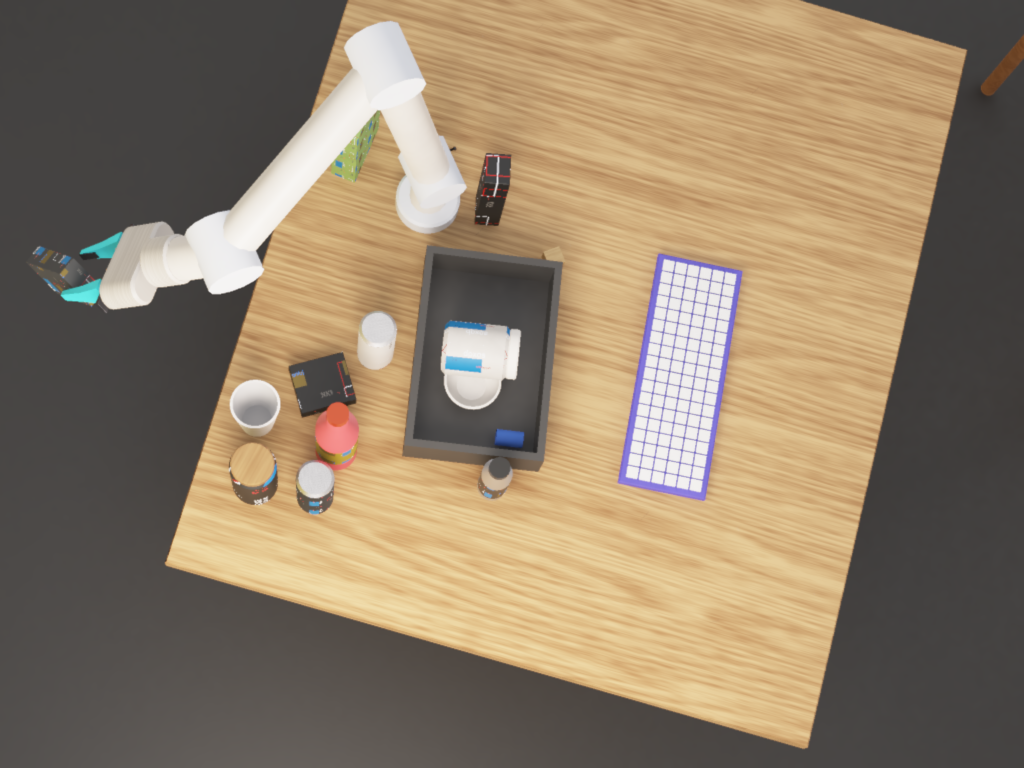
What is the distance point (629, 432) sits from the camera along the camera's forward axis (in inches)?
113.11

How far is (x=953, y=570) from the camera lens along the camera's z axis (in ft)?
11.55

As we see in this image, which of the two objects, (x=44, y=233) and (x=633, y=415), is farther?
(x=44, y=233)

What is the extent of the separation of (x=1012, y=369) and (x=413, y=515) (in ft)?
4.44

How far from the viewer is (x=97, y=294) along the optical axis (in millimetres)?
2512

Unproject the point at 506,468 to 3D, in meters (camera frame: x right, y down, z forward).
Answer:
(-0.008, 0.117, 2.720)

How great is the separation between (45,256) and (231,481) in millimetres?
415

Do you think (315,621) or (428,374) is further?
(315,621)

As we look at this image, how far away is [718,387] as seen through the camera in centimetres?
290.3

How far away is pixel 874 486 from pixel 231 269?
1552mm

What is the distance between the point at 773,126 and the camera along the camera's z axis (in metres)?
3.03

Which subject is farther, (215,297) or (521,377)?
(215,297)

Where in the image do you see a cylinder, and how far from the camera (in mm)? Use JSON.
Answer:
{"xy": [509, 438], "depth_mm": 2841}

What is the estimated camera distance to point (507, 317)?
9.546ft

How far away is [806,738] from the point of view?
2.80 metres

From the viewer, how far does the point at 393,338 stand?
108.36 inches

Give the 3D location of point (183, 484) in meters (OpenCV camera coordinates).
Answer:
(-0.574, 0.176, 3.424)

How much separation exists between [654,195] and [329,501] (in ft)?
2.27

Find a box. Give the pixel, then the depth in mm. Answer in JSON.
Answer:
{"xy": [59, 270], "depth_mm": 2533}
